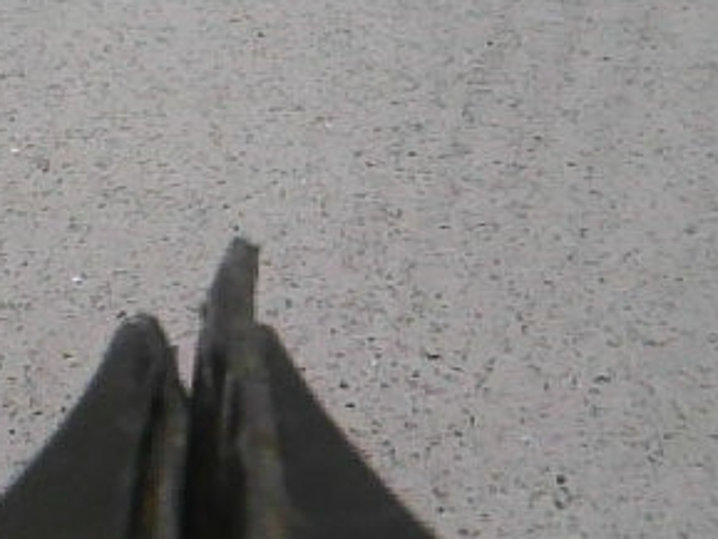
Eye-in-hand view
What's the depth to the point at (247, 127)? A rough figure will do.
~17 in
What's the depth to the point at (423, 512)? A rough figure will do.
~12 in
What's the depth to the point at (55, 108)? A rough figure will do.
~17 in
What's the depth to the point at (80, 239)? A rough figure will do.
~15 in
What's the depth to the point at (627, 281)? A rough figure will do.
~16 in
